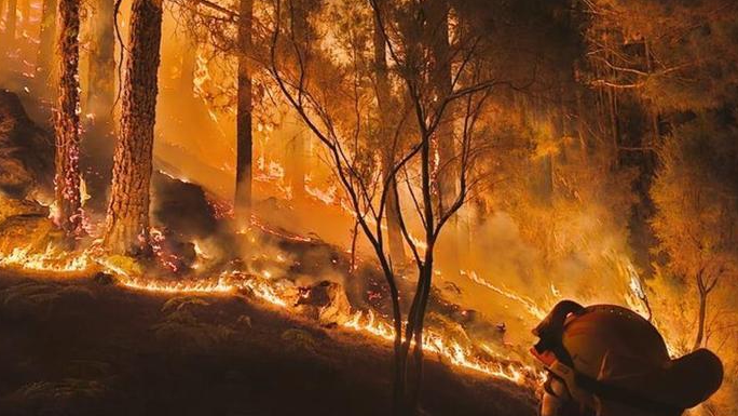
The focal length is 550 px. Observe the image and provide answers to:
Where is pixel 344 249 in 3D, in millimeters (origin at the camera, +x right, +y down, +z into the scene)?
(-787, 1314, 17778)

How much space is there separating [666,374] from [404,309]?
1060 cm

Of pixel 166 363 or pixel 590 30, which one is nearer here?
pixel 166 363

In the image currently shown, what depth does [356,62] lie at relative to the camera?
29.4 ft

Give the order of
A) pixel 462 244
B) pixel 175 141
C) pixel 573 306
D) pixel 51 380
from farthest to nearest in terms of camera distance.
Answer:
pixel 175 141 → pixel 462 244 → pixel 51 380 → pixel 573 306

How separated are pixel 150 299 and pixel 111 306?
76cm

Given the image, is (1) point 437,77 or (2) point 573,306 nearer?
(2) point 573,306

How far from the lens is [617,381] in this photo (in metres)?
2.38

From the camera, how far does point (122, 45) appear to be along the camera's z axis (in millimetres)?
9281

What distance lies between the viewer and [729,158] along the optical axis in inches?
346

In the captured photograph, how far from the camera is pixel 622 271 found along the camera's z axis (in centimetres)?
1102

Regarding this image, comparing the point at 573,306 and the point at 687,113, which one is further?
the point at 687,113

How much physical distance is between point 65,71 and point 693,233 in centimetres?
1161

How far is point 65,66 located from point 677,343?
12.2 m

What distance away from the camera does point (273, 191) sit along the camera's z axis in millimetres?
22966

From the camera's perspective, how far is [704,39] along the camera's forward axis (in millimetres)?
8840

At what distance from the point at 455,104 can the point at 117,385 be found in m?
8.34

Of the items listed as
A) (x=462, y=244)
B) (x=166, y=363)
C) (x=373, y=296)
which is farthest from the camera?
(x=462, y=244)

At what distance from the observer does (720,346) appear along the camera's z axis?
9000 millimetres

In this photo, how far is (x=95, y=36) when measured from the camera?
15.9m

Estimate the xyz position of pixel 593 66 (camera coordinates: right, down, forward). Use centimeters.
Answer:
(479, -302, 1169)

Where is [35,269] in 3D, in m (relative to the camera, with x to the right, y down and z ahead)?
(-5.32, 0.98, 8.75)

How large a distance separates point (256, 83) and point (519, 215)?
24.1 feet
